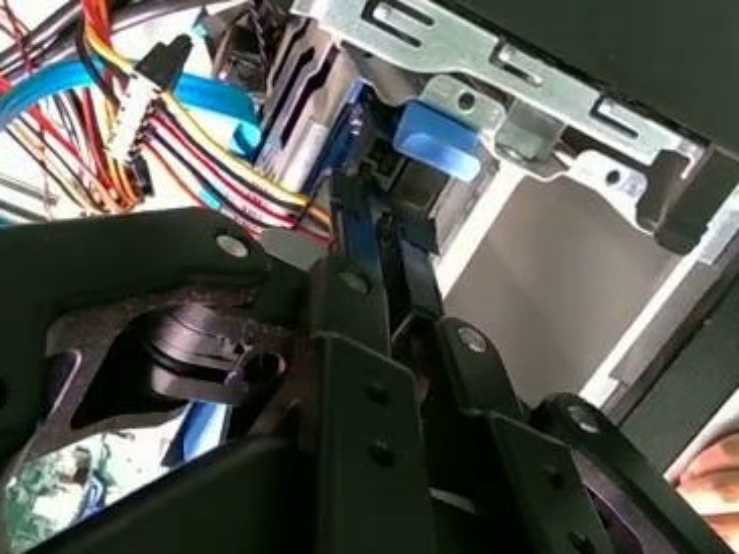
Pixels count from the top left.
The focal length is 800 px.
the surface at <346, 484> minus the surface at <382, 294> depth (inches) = -1.9
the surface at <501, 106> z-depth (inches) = 6.2
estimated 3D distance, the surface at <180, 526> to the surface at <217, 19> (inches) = 9.2
